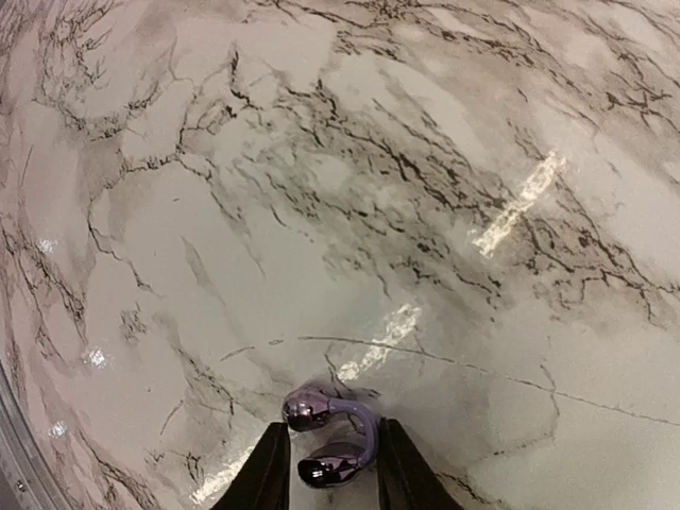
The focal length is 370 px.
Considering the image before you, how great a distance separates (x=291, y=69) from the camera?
0.370 feet

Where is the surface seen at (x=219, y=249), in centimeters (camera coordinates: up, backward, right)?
(0.1, -11.7, -3.7)

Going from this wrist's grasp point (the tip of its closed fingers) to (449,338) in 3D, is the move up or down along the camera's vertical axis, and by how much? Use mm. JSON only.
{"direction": "up", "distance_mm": 29}

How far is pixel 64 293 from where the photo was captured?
14.7 cm

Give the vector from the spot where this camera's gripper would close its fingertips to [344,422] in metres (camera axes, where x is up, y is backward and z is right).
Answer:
(0.002, -0.006, 0.003)

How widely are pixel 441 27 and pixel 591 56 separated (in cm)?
4.9

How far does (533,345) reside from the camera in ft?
0.277

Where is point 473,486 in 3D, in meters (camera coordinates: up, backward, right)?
(-0.067, -0.086, 0.041)

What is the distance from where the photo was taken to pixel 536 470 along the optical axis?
0.080 meters

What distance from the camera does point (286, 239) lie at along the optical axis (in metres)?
0.109

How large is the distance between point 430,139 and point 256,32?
0.079m

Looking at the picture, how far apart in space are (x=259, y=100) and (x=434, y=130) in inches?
2.33

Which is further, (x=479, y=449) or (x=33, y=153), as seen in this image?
(x=33, y=153)

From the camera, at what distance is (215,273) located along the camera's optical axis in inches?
4.59

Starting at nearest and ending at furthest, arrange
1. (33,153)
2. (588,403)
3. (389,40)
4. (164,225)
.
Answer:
1. (588,403)
2. (389,40)
3. (164,225)
4. (33,153)

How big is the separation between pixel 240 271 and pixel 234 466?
0.227 ft

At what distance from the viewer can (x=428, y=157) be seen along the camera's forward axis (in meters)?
0.097

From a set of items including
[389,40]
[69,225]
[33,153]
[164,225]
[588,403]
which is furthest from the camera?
[33,153]

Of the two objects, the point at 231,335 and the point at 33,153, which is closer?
the point at 231,335

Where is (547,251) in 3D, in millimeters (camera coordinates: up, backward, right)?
(0, -85, 57)

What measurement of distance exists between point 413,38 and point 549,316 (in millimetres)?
91

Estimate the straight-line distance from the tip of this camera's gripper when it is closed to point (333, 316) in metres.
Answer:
0.035

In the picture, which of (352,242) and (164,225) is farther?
(164,225)

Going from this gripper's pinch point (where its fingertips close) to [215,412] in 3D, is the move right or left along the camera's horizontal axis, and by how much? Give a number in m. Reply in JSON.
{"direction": "left", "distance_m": 0.041}

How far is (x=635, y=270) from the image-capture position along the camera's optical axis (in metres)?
0.076

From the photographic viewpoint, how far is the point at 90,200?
0.143 meters

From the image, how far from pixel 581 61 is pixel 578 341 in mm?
82
